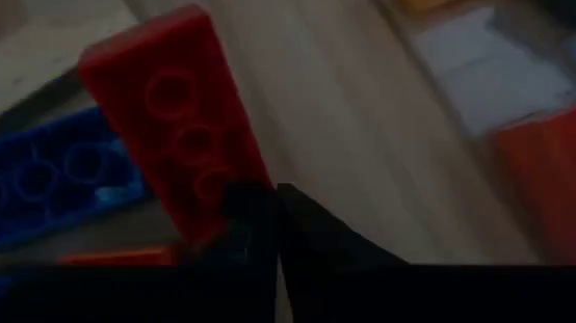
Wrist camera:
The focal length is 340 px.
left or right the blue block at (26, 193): Left
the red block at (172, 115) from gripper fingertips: 4.7 centimetres
